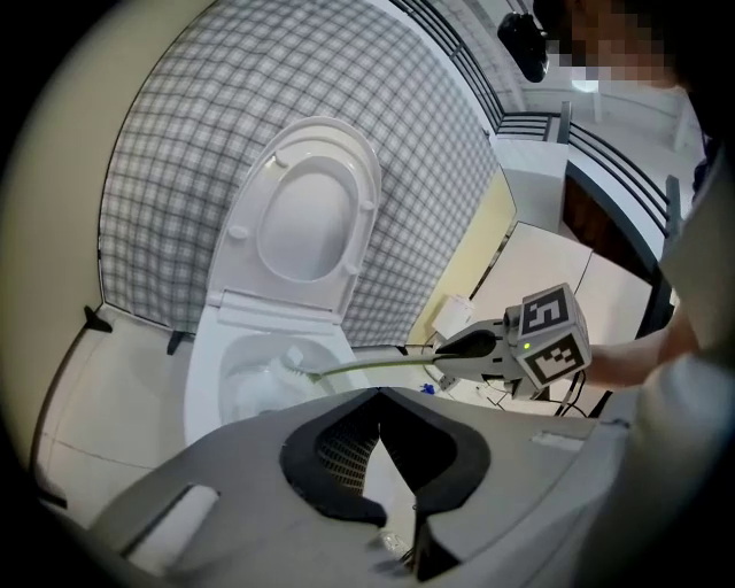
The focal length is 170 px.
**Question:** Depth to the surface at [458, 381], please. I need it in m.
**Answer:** 0.675

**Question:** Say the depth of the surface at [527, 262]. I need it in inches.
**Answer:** 56.1

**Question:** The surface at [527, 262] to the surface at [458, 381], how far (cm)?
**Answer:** 163.3

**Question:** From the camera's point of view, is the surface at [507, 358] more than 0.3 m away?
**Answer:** no

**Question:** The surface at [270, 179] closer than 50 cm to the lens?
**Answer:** yes

